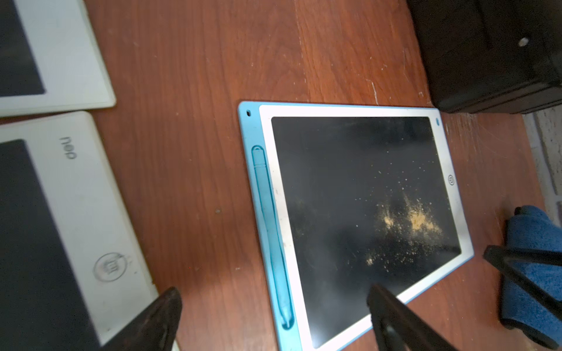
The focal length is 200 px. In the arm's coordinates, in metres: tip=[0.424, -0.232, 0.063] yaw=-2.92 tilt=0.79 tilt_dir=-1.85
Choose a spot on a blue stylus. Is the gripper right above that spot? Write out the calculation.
Blue stylus: at (270, 231)
Going straight down, the gripper lands at: (247, 271)
Gap right in the image ≈ 0.016 m
Gap up in the image ≈ 0.025 m
Image right, in the arm's axes = (cos(yaw), sin(yaw)) = (cos(-2.92), sin(-2.92)) = (-0.976, -0.220)
Image up, in the arm's axes = (-sin(yaw), cos(yaw)) = (0.220, -0.976)
Move = gap right × image right + gap up × image up = 0.016 × (-0.976, -0.220) + 0.025 × (0.220, -0.976) = (-0.010, -0.028) m
Target = tip + move = (0.424, -0.232) + (-0.010, -0.028) = (0.414, -0.260) m
Distance to move = √((-0.010)² + (-0.028)²) = 0.030 m
Lined up (within 0.02 m)? 0.030 ≥ 0.02, so no
